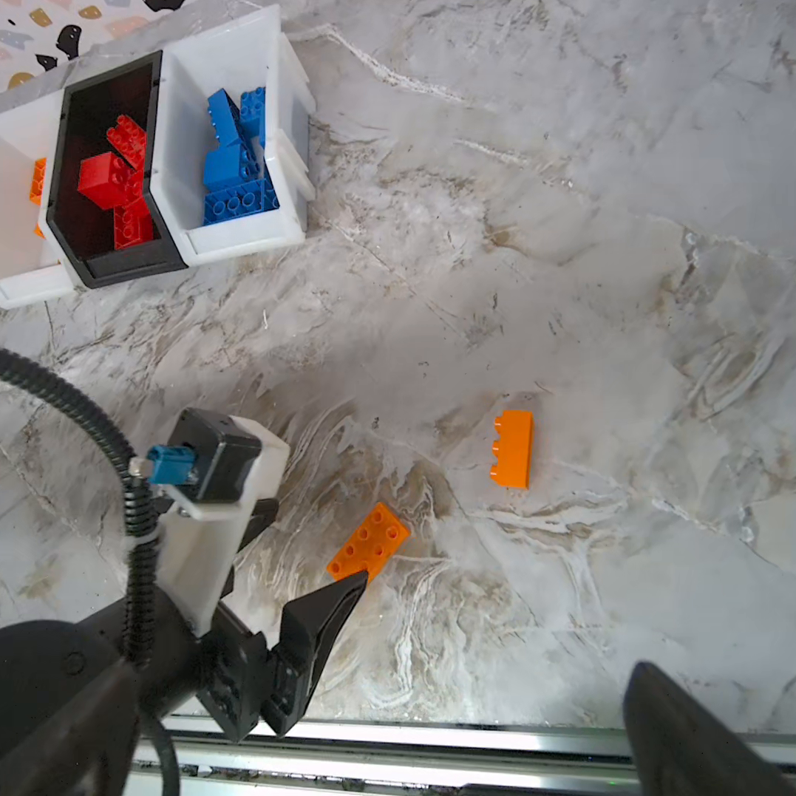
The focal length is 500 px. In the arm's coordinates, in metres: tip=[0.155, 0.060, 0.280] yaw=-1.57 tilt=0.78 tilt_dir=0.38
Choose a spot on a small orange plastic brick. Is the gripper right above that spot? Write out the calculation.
Small orange plastic brick: pixel (517, 420)
Where the gripper would land: (512, 581)
Offset right in the picture ≈ 0.013 m
Offset up in the picture ≈ 0.099 m
Picture right, in the arm's axes = (cos(yaw), sin(yaw)) = (cos(-1.57), sin(-1.57)) = (0.001, -1.000)
Picture up, in the arm's axes = (-sin(yaw), cos(yaw)) = (1.000, 0.001)
Move = offset right × picture right + offset up × picture up = 0.013 × (0.001, -1.000) + 0.099 × (1.000, 0.001) = (0.099, -0.013) m
Goal = tip + move = (0.155, 0.060) + (0.099, -0.013) = (0.254, 0.047) m
Length of the move = √(0.099² + (-0.013)²) = 0.100 m
Lined up (within 0.02 m)? 0.100 ≥ 0.02, so no
